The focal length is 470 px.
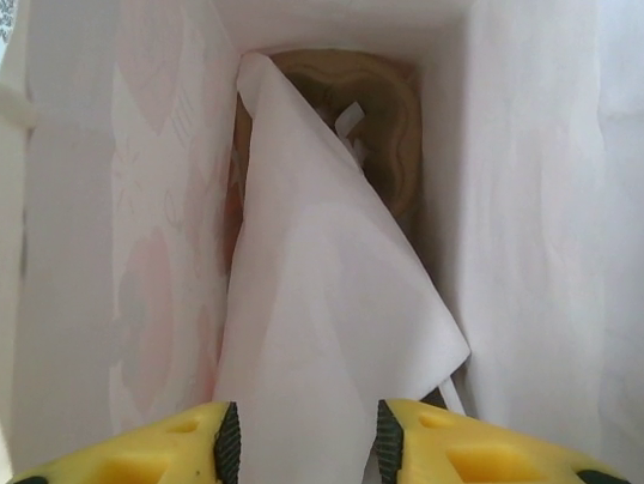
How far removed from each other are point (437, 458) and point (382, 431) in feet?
0.096

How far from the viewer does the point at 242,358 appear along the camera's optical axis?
196 millimetres

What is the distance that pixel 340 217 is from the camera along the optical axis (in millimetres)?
208

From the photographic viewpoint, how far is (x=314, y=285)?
7.84 inches

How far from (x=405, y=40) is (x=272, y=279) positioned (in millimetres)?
140

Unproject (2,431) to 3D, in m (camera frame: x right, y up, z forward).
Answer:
(-0.057, -0.034, 0.080)

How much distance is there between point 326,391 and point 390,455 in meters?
0.105

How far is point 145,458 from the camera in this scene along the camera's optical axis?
0.226 feet

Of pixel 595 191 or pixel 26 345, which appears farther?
pixel 595 191

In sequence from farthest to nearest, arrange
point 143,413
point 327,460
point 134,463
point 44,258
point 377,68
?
point 377,68
point 327,460
point 143,413
point 44,258
point 134,463

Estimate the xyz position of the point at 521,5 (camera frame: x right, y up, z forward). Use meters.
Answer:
(0.066, 0.078, 0.157)

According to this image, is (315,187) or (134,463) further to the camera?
(315,187)

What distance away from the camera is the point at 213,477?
0.251ft

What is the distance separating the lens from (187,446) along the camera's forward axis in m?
0.070

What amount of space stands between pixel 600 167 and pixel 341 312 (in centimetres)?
11.3

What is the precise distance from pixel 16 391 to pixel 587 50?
154 millimetres

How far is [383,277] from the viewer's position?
0.208 m

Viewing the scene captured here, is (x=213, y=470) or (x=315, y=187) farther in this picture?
(x=315, y=187)

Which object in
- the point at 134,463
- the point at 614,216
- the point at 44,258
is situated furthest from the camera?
the point at 614,216

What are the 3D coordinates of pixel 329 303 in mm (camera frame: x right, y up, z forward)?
(3, -26, 200)

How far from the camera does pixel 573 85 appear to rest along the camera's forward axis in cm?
13.1

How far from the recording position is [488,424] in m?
0.079

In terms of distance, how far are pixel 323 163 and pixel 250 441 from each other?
0.124 metres
